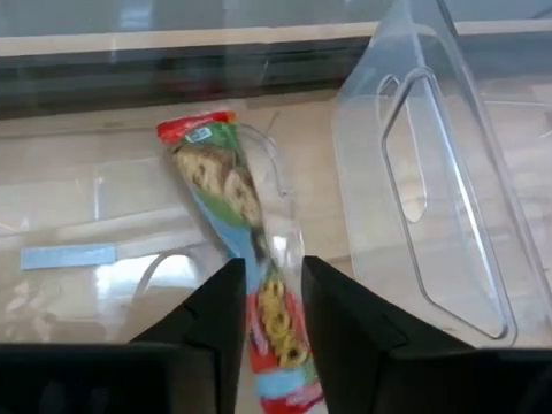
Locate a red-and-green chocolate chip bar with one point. [240, 219]
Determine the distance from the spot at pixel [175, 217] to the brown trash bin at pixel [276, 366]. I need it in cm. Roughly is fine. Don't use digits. can't see any brown trash bin
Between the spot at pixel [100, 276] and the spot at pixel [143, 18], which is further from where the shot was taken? the spot at pixel [143, 18]
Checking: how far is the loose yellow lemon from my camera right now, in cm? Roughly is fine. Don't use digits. not in this picture
